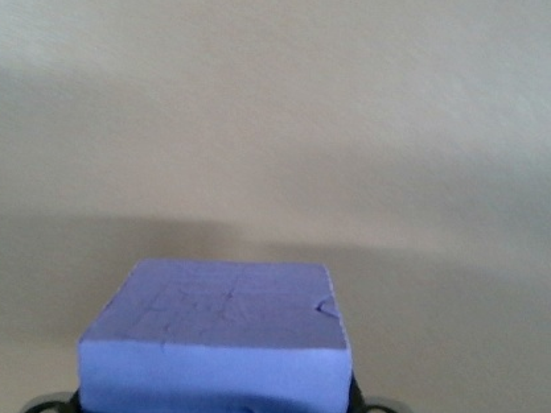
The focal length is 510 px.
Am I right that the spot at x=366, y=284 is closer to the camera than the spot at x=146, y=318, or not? no
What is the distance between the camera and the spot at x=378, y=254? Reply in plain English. The distance between the lens and the spot at x=378, y=254 is 24.1 centimeters.
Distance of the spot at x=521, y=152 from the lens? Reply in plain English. The z-distance from the camera to the spot at x=521, y=152 is 23.4 centimeters.
